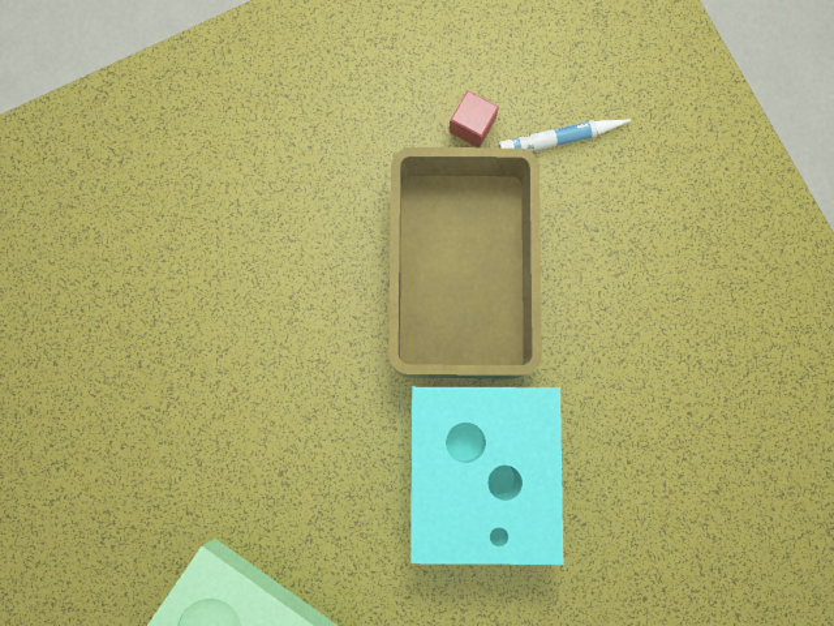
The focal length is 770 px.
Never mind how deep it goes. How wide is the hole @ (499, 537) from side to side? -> about 0.013 m
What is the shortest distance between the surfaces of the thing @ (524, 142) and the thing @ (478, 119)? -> about 0.012 m
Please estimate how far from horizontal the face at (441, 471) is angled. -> about 0 degrees
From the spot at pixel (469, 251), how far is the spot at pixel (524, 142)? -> about 0.094 m
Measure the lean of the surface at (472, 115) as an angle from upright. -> about 90 degrees
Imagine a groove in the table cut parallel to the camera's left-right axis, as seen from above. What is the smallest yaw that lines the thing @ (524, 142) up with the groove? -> about 13 degrees
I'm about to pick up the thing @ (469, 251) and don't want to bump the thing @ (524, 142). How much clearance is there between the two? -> about 0.008 m
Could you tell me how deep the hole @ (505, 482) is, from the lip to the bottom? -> about 0.045 m
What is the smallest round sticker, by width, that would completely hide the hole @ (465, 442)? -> about 0.028 m
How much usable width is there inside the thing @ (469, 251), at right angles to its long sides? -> about 0.093 m
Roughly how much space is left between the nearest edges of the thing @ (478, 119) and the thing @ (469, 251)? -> about 0.017 m
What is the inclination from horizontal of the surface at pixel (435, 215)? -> about 0 degrees
